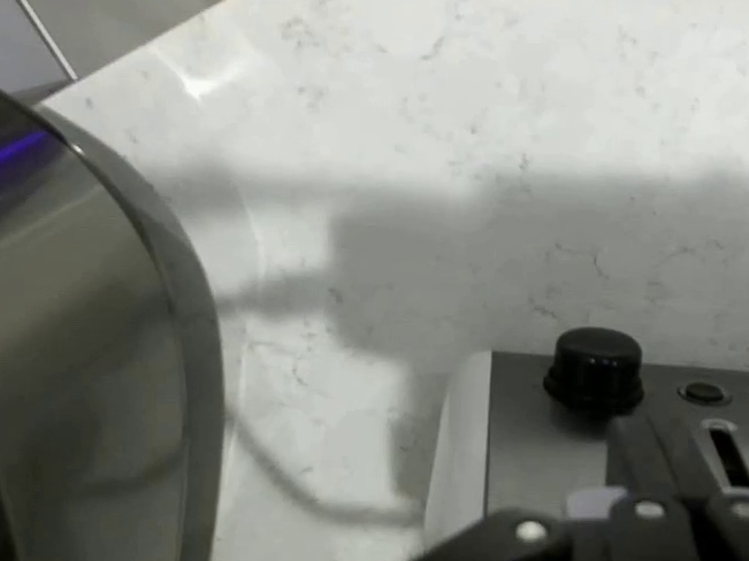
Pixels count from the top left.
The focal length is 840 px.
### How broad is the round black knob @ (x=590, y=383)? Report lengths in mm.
Approx. 26 millimetres

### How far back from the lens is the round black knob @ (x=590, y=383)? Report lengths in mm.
Approx. 242 millimetres

